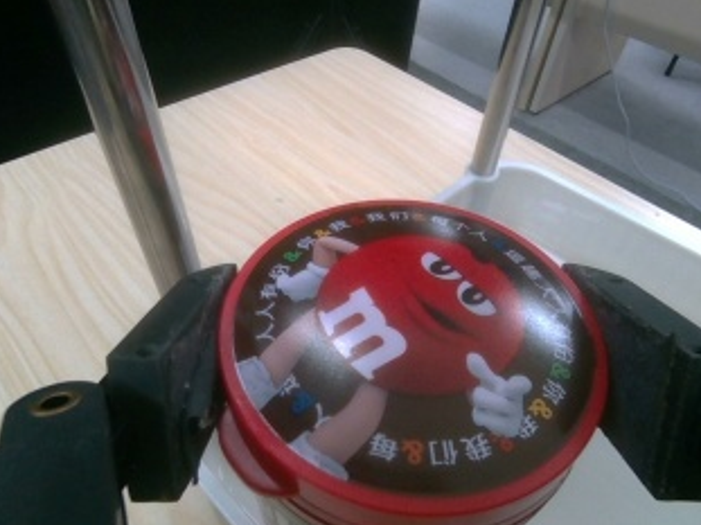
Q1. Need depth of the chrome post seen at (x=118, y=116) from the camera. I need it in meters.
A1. 0.095m.

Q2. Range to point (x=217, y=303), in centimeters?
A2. 8.6cm.

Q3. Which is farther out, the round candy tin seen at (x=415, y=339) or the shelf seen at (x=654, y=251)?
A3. The shelf.

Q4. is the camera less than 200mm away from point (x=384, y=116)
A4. No.

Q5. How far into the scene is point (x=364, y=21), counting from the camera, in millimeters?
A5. 883mm.

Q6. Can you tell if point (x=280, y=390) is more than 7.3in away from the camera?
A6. No.

